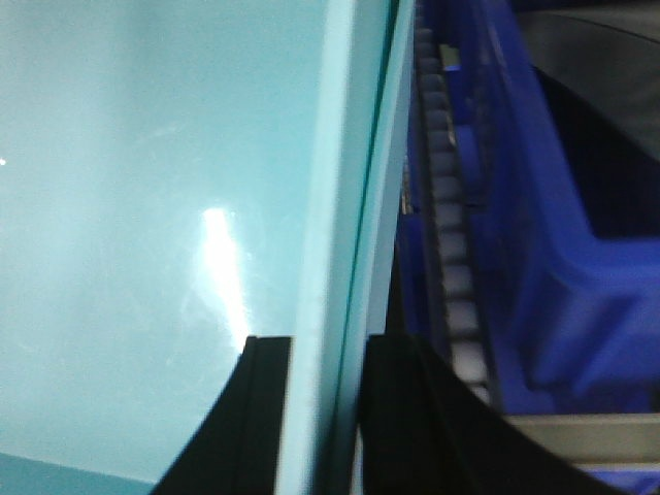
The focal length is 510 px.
Depth to the bin wall at pixel [345, 186], please. In centimeters, please. Just the number.
10.0

